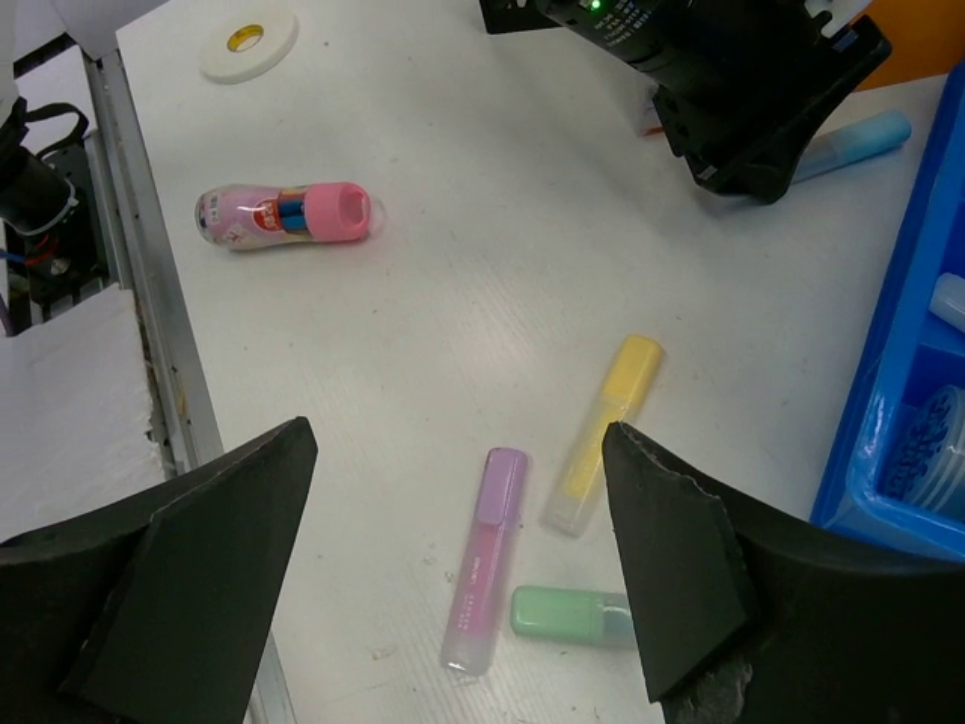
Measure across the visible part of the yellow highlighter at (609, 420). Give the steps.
True size ≈ 11.8 cm
Edges: (559, 530), (647, 339)
Size in the image = √((647 − 559)² + (530 − 339)²) = 210 px
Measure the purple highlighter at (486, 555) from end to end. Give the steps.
True size ≈ 11.7 cm
Edges: (463, 672), (508, 448)
Size in the image = √((508 − 463)² + (672 − 448)²) = 228 px
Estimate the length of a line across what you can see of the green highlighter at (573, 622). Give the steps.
True size ≈ 2.5 cm
Edges: (572, 643), (576, 589)
Size in the image = √((576 − 572)² + (643 − 589)²) = 54 px
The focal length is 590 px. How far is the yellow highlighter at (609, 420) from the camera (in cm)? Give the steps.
Depth = focal length × true size ÷ size in the image = 590 × 11.8 ÷ 210 = 33.2 cm
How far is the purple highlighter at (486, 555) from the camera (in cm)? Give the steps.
Depth = focal length × true size ÷ size in the image = 590 × 11.7 ÷ 228 = 30.3 cm
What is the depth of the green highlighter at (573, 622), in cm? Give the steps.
Depth = focal length × true size ÷ size in the image = 590 × 2.5 ÷ 54 = 27.3 cm
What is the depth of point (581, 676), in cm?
28.7
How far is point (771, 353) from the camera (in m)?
0.334
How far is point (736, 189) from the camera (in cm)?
34.7
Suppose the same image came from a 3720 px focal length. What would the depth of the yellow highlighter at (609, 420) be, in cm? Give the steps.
Depth = focal length × true size ÷ size in the image = 3720 × 11.8 ÷ 210 = 209.0 cm
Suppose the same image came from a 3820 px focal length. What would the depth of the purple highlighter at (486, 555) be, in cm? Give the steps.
Depth = focal length × true size ÷ size in the image = 3820 × 11.7 ÷ 228 = 196.0 cm
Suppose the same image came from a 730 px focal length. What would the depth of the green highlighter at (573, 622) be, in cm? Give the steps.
Depth = focal length × true size ÷ size in the image = 730 × 2.5 ÷ 54 = 33.8 cm
